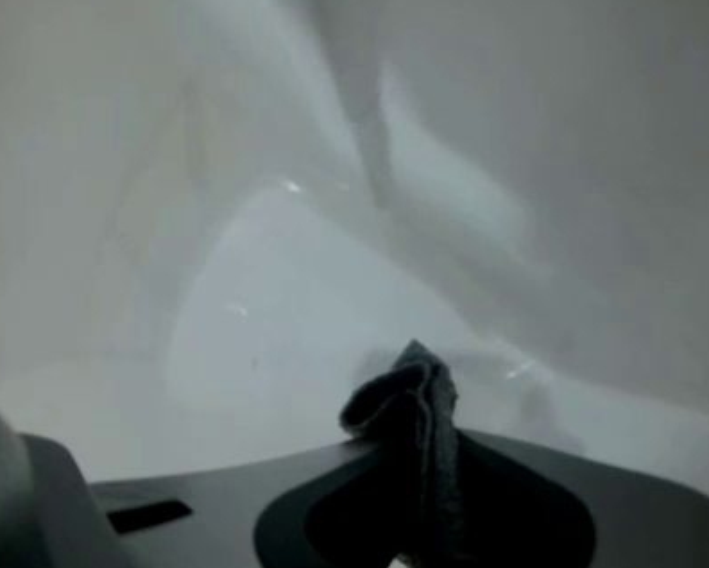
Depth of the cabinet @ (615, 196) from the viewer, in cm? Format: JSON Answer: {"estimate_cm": 9.2}
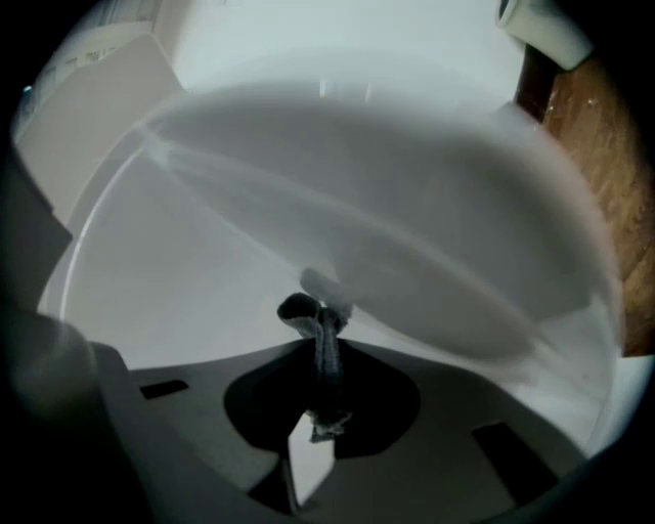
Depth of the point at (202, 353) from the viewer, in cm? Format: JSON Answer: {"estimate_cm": 14.5}
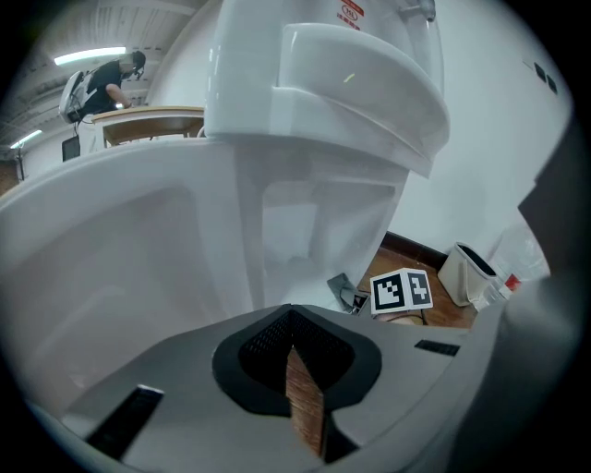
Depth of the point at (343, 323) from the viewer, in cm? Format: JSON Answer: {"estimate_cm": 7.4}
